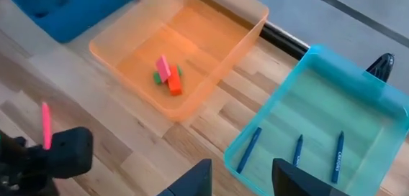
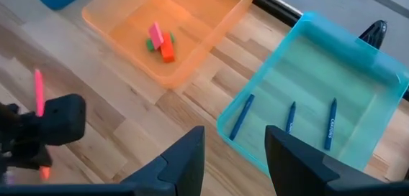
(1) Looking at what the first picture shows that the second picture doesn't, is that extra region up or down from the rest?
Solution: up
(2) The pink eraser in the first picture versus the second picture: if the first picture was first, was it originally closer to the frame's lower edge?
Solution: yes
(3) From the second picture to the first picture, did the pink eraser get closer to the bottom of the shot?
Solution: yes
